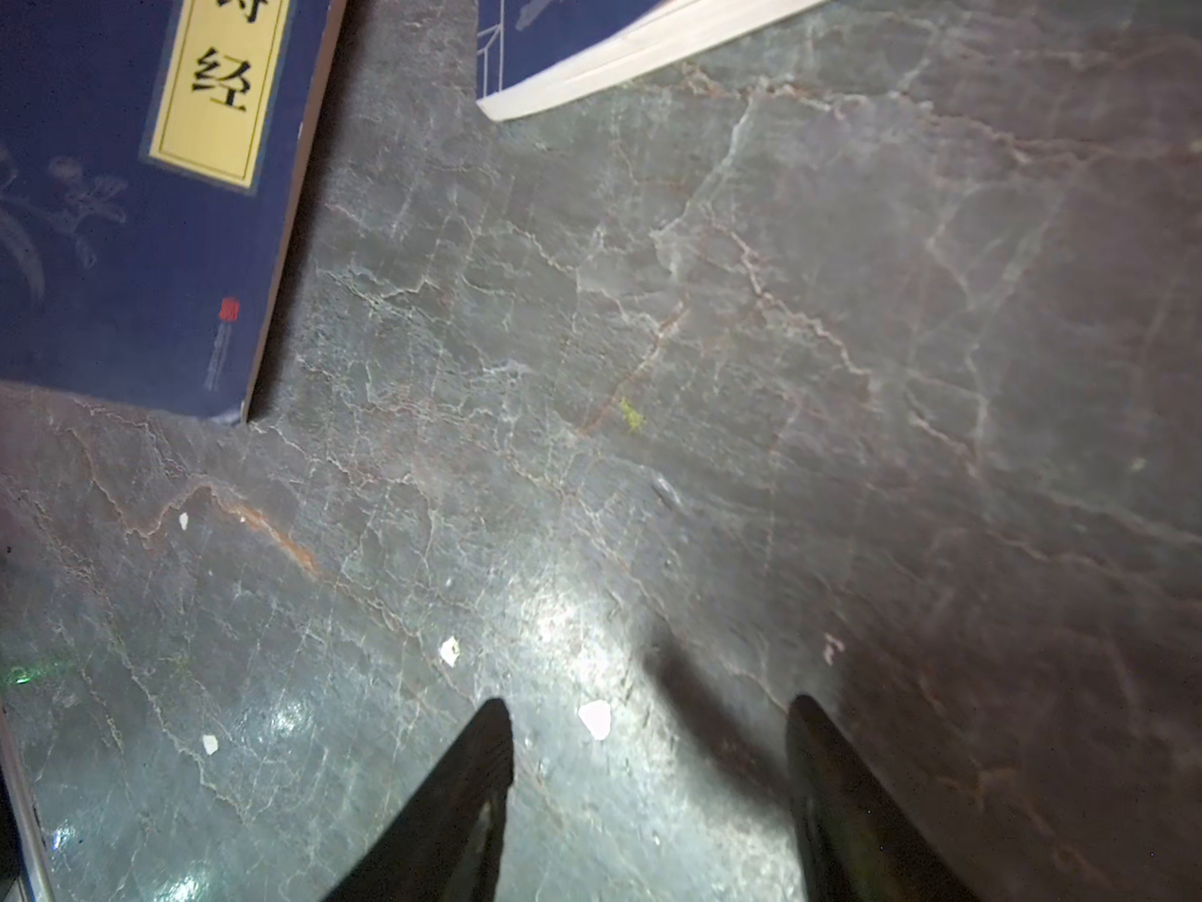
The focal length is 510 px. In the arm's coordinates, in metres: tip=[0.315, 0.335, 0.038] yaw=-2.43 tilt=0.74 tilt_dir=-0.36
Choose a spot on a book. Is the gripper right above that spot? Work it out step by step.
Book: at (551, 48)
Going straight down, the gripper lands at: (692, 696)
Error right in the picture ≈ -0.033 m
Error up in the picture ≈ 0.158 m
Picture right, in the arm's axes = (cos(yaw), sin(yaw)) = (cos(-2.43), sin(-2.43)) = (-0.757, -0.653)
Picture up, in the arm's axes = (-sin(yaw), cos(yaw)) = (0.653, -0.757)
Move = error right × picture right + error up × picture up = -0.033 × (-0.757, -0.653) + 0.158 × (0.653, -0.757) = (0.128, -0.098) m
Target = tip + move = (0.315, 0.335) + (0.128, -0.098) = (0.443, 0.237) m
Length of the move = √(0.128² + (-0.098)²) = 0.161 m
Lined up (within 0.02 m)? 0.161 ≥ 0.02, so no
